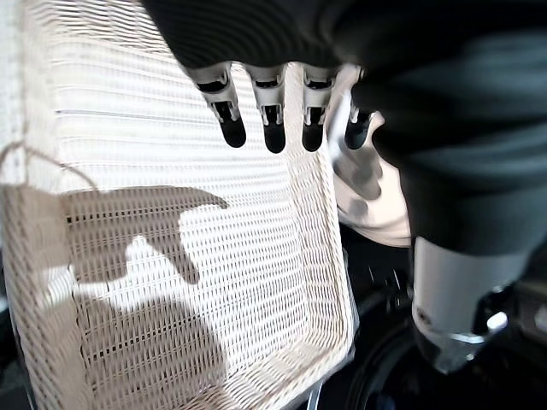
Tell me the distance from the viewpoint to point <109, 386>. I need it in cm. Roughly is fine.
24 centimeters
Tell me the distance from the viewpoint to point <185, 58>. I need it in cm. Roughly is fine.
8 centimeters
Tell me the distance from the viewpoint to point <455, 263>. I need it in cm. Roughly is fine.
6 centimeters
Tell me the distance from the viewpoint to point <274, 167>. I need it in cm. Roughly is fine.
38 centimeters
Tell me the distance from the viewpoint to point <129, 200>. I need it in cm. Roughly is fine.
26 centimeters
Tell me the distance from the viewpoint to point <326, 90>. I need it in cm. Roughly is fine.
13 centimeters
